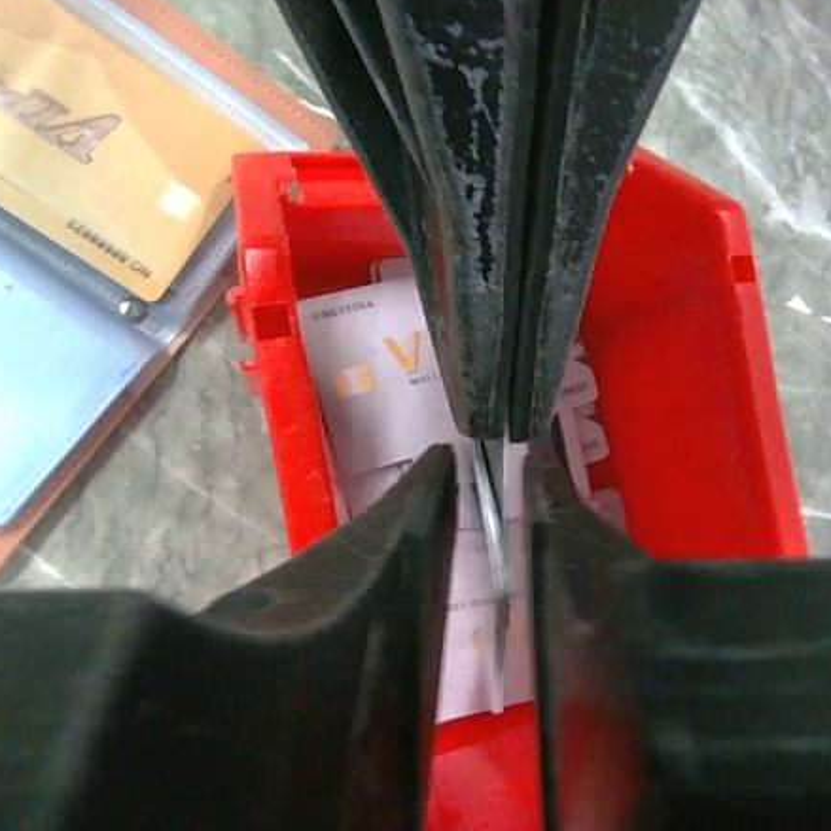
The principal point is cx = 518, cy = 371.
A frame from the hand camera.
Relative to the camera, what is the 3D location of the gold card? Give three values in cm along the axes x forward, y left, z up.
[19.6, 13.2, 7.2]
